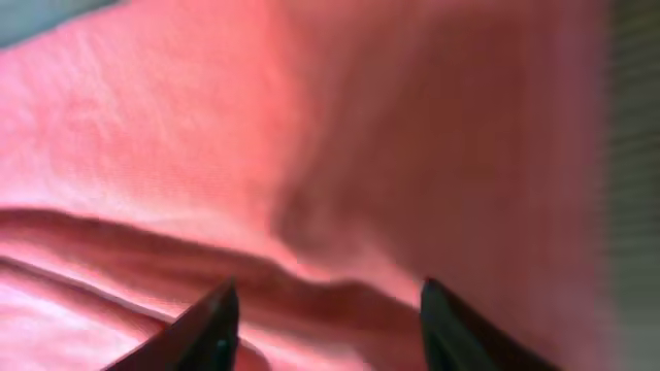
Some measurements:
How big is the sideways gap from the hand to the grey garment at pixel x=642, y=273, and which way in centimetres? right 8.7 centimeters
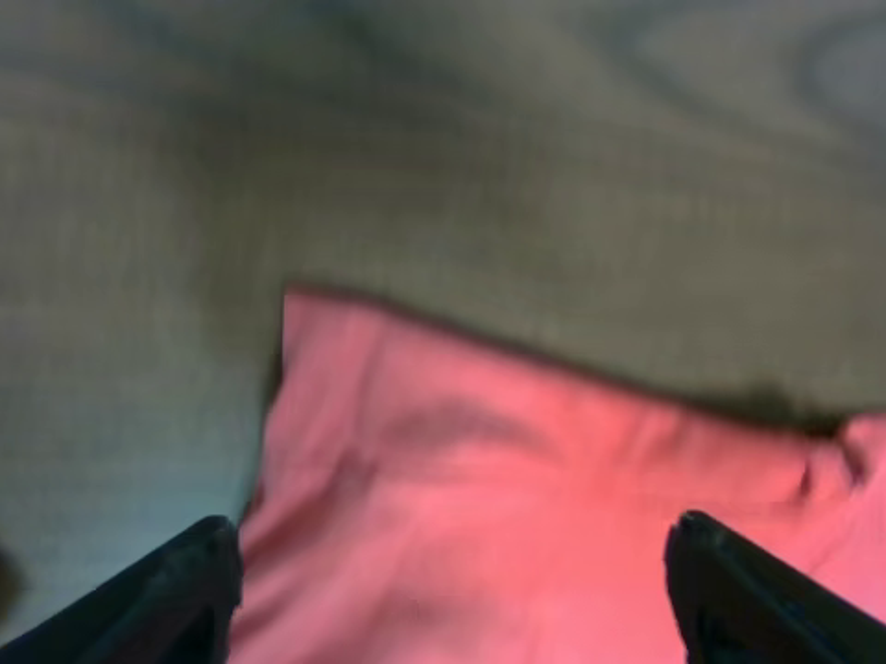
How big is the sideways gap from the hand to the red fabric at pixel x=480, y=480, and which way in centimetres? right 1.0 centimeters
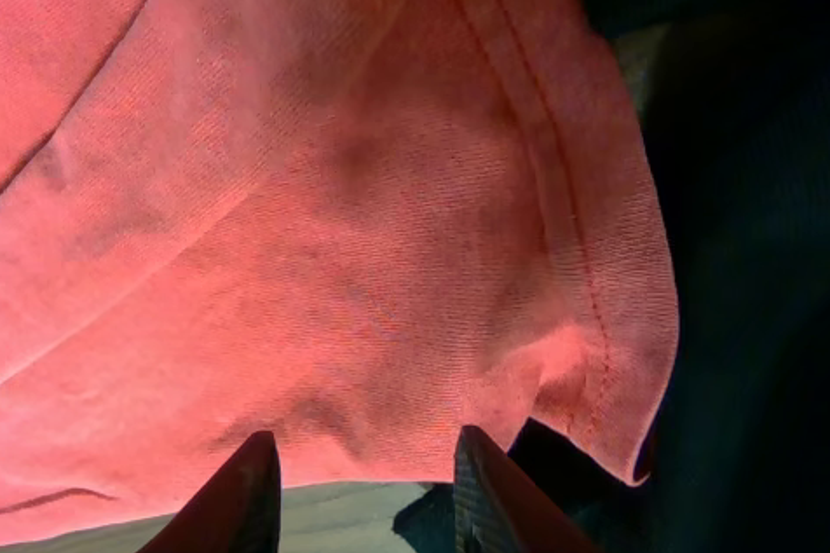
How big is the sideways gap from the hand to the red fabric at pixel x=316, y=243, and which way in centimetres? left 1.1 centimeters
